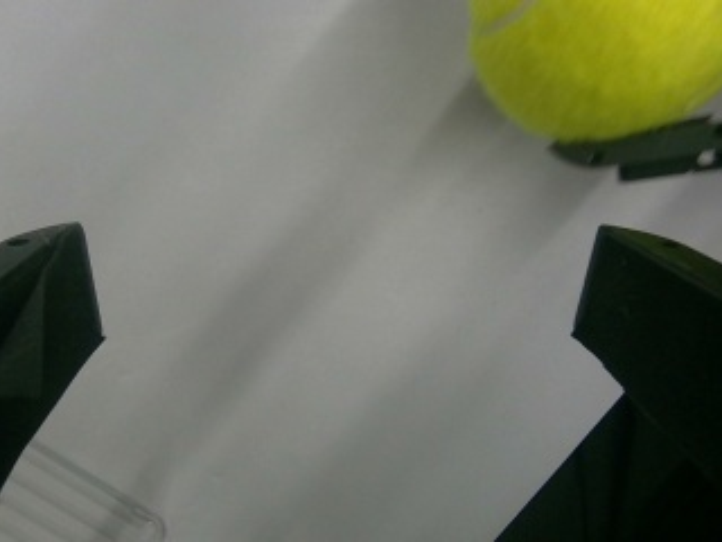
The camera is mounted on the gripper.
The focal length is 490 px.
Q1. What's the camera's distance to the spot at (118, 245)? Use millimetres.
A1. The depth is 177 mm.

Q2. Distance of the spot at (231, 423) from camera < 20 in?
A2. yes

